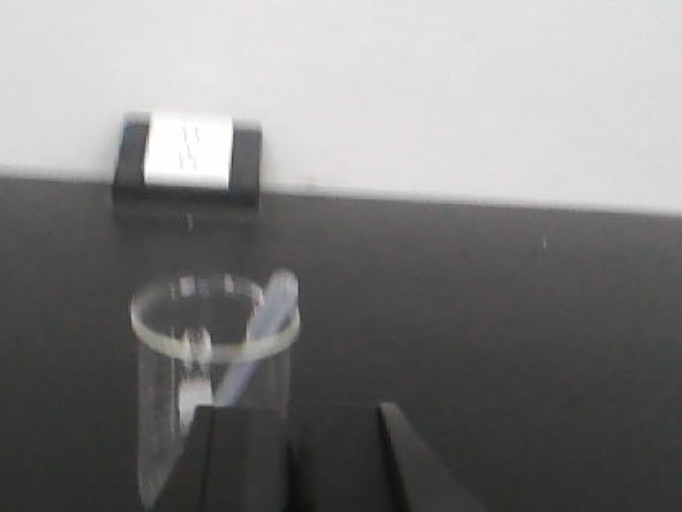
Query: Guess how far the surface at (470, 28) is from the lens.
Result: 0.83 meters
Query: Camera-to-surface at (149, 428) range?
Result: 0.36 meters
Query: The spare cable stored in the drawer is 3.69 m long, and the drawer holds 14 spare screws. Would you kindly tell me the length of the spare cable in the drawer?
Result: 3.69 m
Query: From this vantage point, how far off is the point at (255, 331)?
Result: 0.33 meters
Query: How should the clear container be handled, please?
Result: Gently, keeping it upright
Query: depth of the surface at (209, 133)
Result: 0.83 meters
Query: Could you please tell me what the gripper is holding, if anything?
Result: Nothing clearly visible
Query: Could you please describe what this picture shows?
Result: A slightly blurry view of a clear cylindrical container with a translucent stick-like object in it on a dark surface, with dark gripper jaws at the bottom edge and a black object bearing a white label near a pale wall.
